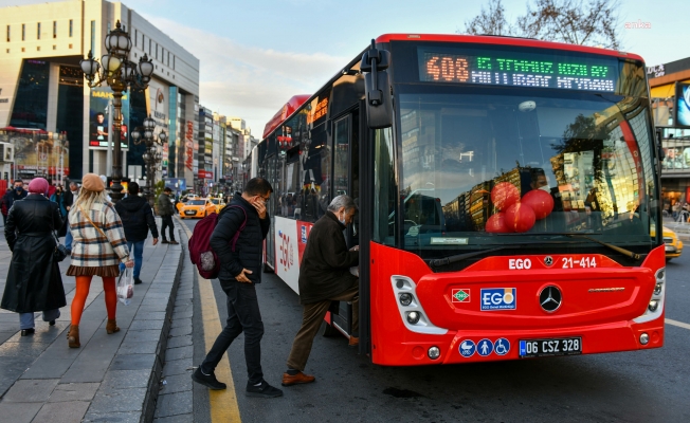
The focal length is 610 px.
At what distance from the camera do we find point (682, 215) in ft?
135

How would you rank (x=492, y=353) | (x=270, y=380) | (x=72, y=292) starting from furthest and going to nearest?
(x=72, y=292)
(x=270, y=380)
(x=492, y=353)

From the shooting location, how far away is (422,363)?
4.38m

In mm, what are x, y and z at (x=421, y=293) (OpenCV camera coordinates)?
(543, 580, 4320)

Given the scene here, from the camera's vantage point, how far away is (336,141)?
5727mm

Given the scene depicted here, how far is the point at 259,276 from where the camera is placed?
4.70m

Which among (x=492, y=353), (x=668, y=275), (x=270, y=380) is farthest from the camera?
(x=668, y=275)

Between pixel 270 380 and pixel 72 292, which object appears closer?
pixel 270 380

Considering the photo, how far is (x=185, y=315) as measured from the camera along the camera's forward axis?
8.15m

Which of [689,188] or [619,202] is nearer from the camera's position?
[619,202]

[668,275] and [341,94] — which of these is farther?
[668,275]

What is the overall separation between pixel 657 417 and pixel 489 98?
2.60 meters

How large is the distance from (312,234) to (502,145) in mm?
1660

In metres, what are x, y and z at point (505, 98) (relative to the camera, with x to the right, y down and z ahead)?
(1.22, -0.86, 4.66)

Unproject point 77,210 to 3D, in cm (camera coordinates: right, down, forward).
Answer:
(-258, -1, 591)

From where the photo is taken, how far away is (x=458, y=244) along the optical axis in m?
4.39

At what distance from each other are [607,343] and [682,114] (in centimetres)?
2420

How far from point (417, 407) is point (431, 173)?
5.78ft

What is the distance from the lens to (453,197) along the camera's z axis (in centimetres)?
447

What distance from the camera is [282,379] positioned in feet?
17.4

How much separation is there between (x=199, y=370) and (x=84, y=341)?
1.70 meters

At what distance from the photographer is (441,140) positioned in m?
4.52

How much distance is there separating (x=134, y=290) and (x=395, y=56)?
633cm
